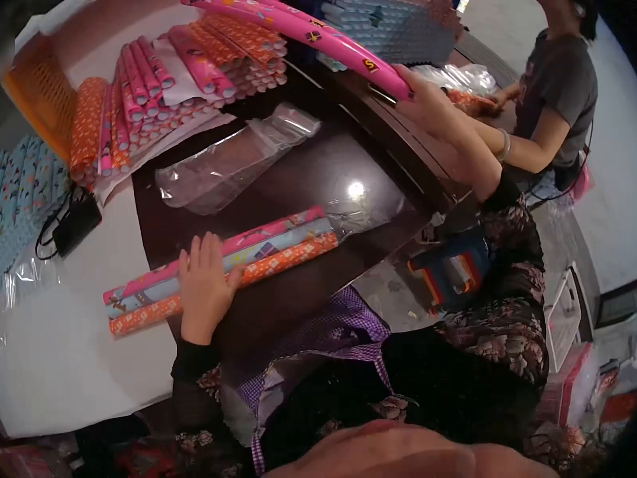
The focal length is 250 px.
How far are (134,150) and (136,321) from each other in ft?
1.311

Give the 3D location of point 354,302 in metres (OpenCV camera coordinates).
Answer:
(0.091, 0.159, 0.604)

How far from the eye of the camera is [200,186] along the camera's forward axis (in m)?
0.455

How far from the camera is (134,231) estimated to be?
466mm

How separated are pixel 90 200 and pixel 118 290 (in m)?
0.258

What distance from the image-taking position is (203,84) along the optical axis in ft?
1.233

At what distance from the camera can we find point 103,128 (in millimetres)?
408

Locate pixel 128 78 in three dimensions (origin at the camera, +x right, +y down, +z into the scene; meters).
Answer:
(-0.455, -0.401, 0.360)

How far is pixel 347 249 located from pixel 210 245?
12.82 inches

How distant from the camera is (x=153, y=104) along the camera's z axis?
0.358 metres

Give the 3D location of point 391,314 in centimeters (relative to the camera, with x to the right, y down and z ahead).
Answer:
(39.0, 39.6, 122.0)

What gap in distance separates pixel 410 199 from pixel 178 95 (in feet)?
1.824

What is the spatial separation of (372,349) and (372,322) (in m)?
0.266

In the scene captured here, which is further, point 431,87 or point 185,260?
point 185,260

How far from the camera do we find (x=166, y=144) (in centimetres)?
47.2

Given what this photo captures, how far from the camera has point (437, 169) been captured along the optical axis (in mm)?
480

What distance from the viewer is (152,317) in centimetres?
33.7

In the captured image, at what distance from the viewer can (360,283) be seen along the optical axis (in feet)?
4.170

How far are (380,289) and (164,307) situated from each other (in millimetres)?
1082
